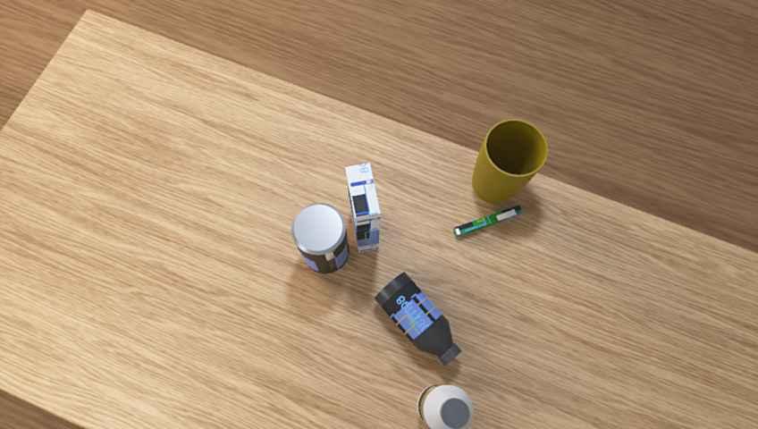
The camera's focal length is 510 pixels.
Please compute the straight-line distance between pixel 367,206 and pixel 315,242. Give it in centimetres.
8.2

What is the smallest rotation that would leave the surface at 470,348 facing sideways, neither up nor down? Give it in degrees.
90

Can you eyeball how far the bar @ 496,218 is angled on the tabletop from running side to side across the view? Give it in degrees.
20

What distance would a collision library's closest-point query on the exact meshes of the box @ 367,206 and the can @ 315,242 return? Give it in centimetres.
1.2

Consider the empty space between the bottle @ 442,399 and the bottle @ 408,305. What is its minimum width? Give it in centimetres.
2.3

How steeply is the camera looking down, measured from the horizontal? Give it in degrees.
72

